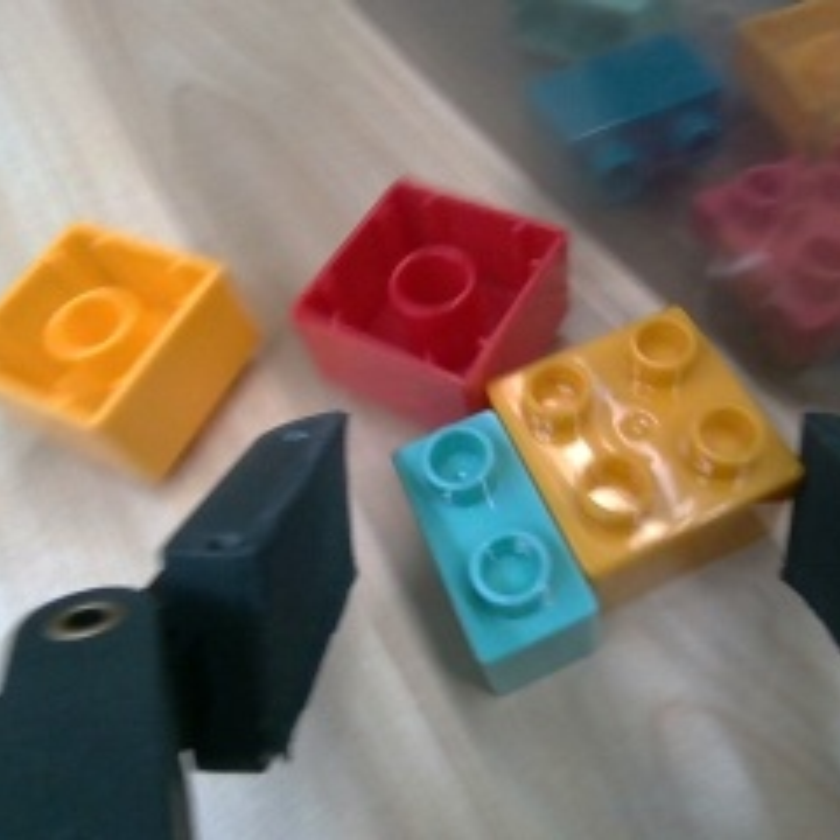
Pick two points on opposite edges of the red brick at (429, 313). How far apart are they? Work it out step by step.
Actual size ≈ 3.8 cm
Endpoints: (361, 396), (513, 214)
Size in the image = √((513 − 361)² + (396 − 214)²) = 237 px
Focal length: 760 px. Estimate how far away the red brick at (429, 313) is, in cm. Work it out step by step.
Distance = focal length × actual size ÷ size in the image = 760 × 3.8 ÷ 237 = 12.2 cm
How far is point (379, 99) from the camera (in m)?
0.172
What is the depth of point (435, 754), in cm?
10.0
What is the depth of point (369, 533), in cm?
11.8
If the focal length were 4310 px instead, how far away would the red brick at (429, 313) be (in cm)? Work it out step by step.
Distance = focal length × actual size ÷ size in the image = 4310 × 3.8 ÷ 237 = 69.1 cm
